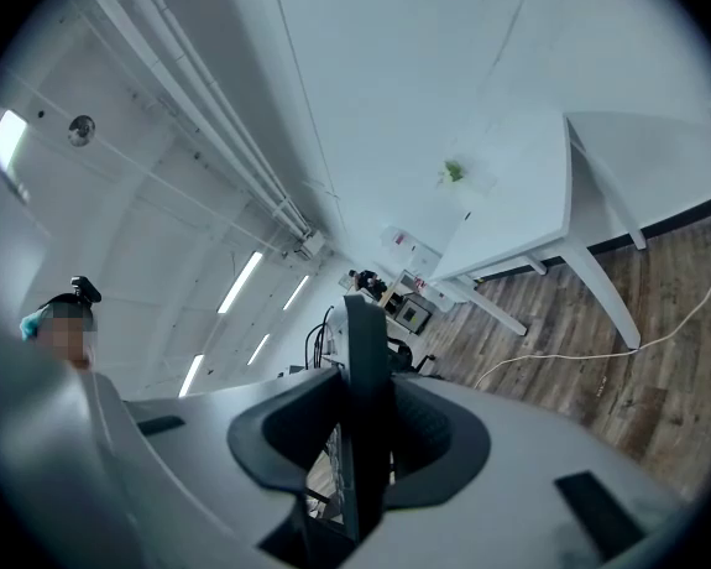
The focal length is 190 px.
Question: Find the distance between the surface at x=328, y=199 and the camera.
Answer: ~112.2 in

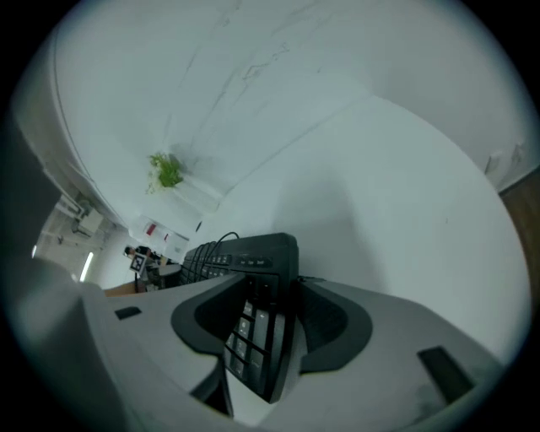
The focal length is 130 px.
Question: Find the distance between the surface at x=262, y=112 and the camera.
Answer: ~9.8 in

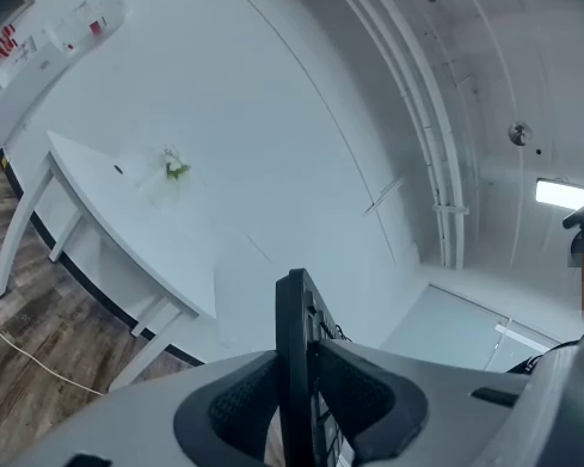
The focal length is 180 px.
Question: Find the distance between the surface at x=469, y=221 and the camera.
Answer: ~73.5 in

